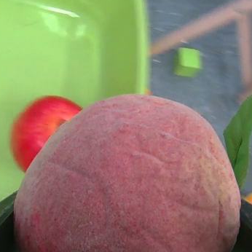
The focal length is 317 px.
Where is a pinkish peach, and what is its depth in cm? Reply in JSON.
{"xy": [129, 198], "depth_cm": 8.2}
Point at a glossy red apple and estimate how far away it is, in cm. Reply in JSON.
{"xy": [41, 126], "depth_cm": 26.1}
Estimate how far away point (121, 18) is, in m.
0.32
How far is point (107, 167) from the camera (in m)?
0.09
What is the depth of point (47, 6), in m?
0.35
